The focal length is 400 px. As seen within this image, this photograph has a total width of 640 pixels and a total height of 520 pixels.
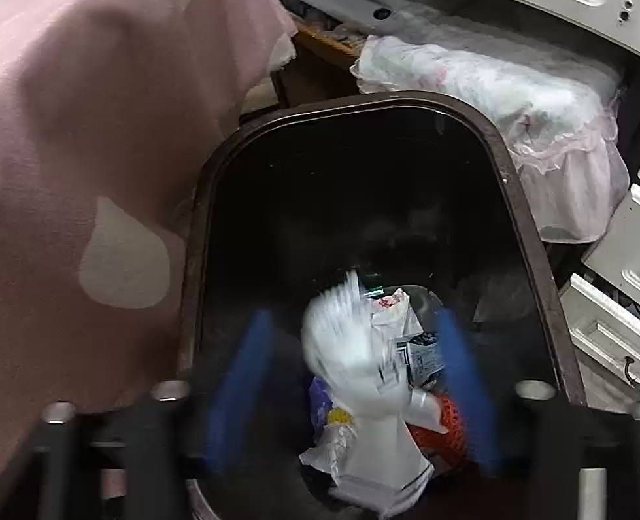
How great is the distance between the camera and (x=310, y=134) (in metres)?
0.29

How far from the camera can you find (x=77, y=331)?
0.504 feet

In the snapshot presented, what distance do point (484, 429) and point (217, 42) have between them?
0.894 ft

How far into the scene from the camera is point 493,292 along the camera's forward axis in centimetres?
27.6

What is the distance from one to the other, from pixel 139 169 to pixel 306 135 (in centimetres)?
14.7

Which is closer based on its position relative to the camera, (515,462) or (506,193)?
(515,462)

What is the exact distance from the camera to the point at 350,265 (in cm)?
47.6

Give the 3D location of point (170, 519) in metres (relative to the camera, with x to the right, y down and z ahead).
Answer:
(-0.023, 0.040, 0.049)

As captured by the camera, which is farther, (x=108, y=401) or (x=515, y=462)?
(x=108, y=401)

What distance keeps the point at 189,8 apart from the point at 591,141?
0.35 meters

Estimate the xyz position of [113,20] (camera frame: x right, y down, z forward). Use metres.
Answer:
(-0.086, -0.092, 0.124)

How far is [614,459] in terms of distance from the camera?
60 mm

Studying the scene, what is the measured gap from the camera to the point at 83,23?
111mm

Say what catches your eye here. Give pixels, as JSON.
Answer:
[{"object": "trash bin", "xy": [534, 225]}]

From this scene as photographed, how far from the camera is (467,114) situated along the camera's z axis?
0.812ft

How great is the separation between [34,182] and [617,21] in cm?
38.0

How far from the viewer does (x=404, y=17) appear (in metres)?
0.49

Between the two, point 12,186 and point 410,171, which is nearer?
point 12,186
